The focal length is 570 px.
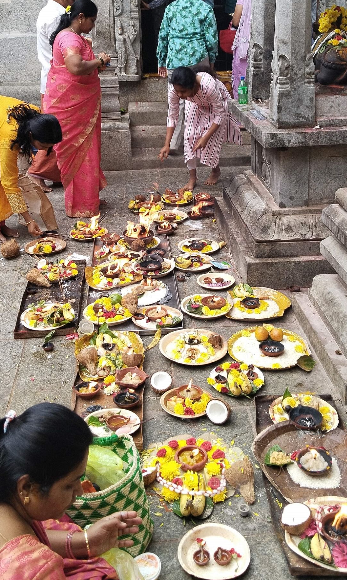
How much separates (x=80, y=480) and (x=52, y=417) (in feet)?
1.25

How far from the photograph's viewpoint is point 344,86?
511 centimetres

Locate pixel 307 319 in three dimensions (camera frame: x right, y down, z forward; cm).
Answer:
(98, 21, 419)

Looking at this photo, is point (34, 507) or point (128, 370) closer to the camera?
point (34, 507)

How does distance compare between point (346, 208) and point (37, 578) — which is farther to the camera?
point (346, 208)

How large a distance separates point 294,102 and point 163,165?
12.9 ft

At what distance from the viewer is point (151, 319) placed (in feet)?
14.8

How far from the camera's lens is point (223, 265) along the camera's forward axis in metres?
5.39

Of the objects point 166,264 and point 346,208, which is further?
point 166,264

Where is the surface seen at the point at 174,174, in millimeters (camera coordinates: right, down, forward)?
(16, -1661, 8225)

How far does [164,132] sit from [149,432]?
6180 millimetres

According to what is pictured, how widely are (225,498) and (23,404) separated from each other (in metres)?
1.50

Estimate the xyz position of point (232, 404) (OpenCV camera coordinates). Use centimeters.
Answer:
(38, 72, 362)

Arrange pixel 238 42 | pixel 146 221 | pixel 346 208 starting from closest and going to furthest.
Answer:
pixel 346 208 < pixel 146 221 < pixel 238 42

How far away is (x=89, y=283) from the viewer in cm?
516

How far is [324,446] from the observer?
3164mm

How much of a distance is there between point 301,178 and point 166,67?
3726mm

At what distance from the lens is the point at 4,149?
554 cm

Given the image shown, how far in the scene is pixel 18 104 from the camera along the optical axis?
5.75 metres

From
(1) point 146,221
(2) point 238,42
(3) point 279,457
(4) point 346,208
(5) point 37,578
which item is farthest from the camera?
(2) point 238,42

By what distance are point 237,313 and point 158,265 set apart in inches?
41.6

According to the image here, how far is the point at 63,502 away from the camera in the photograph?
1868mm

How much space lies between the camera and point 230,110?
20.0 ft
